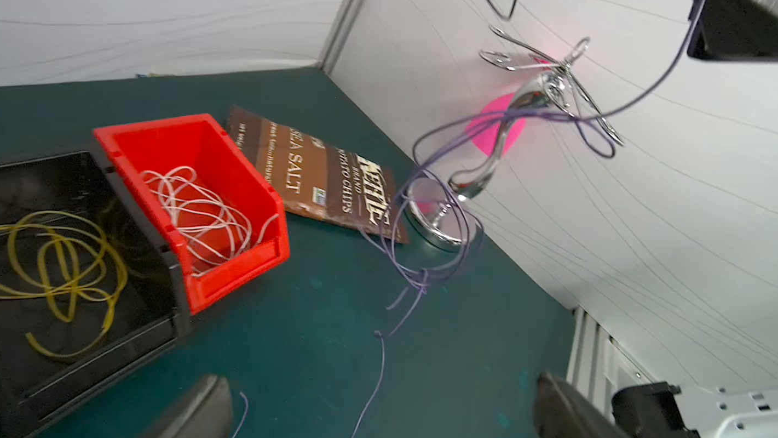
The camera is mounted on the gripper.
How wide is the red bin @ (237, 282), so I know how far to open the claw?
Answer:
About 11.8 centimeters.
How long do you think the red bin @ (237, 282) is?
Answer:
About 18.5 centimeters.
How far does the black bin @ (90, 372) lie from the point of view of this shot?
Answer:
About 25.8 centimeters.
Estimate the camera's range to the red bin @ (237, 282).
Answer:
About 36.3 centimeters.
